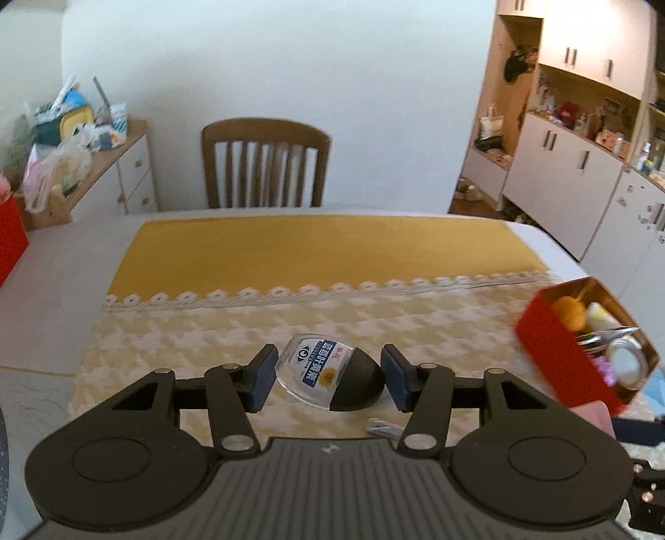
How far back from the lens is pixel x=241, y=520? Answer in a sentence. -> In camera coordinates, pixel x=241, y=520 has a depth of 3.6 centimetres.
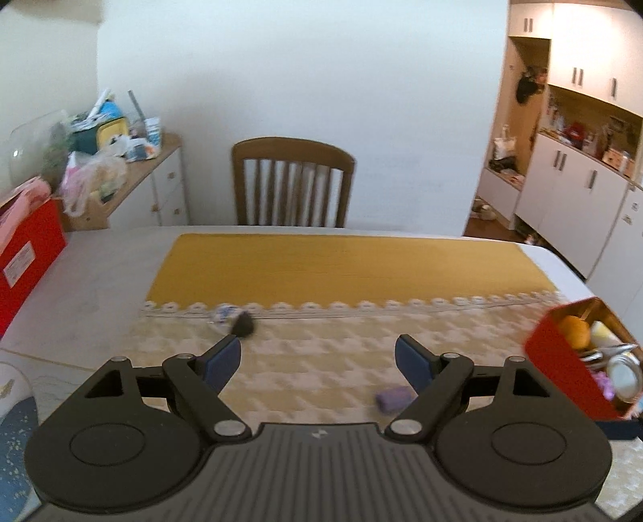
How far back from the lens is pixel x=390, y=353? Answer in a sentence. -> In camera coordinates, pixel x=390, y=353 has a depth of 31.3 centimetres.
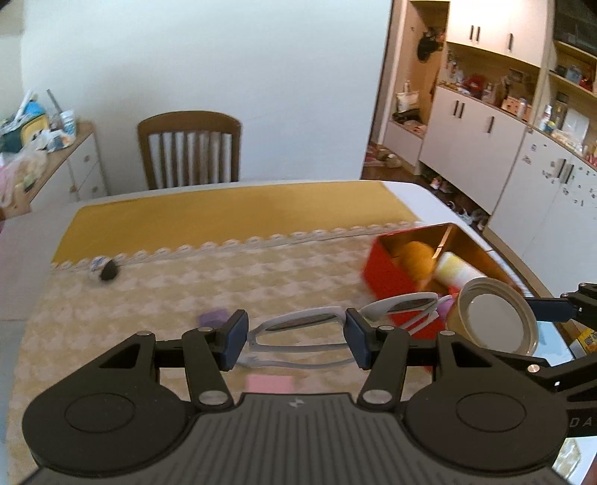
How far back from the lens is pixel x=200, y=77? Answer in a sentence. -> In camera coordinates, pixel x=200, y=77 has a depth of 89.2 centimetres.
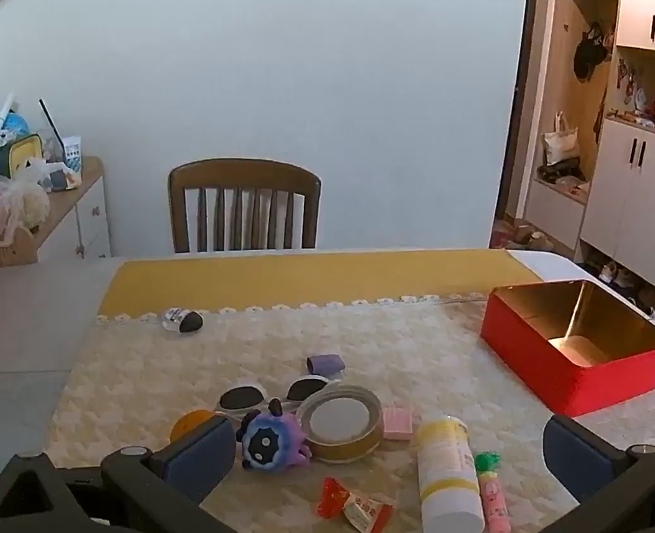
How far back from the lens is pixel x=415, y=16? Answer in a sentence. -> In camera coordinates, pixel x=415, y=16 has a depth of 128.1 centimetres.
